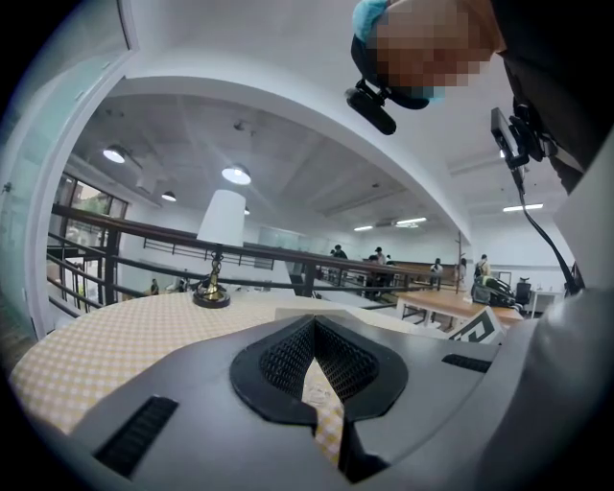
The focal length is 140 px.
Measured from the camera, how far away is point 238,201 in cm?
41.9

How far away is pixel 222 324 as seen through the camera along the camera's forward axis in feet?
0.95

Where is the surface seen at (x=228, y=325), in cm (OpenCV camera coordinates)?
(-19.4, 19.5, 29.4)

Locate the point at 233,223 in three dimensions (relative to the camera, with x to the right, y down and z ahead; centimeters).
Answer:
(-22.9, -6.2, 40.5)

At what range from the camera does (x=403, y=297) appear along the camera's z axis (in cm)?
99.4

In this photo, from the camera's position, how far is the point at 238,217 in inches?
16.48

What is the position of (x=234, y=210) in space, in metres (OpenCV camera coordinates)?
(-0.229, -0.104, 0.407)

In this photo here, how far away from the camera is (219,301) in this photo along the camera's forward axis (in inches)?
14.57

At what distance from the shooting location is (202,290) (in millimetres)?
379

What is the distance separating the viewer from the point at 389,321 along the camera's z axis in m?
0.48

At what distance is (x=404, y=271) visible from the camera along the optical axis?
126.7 cm

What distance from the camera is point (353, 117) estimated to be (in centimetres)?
93.4
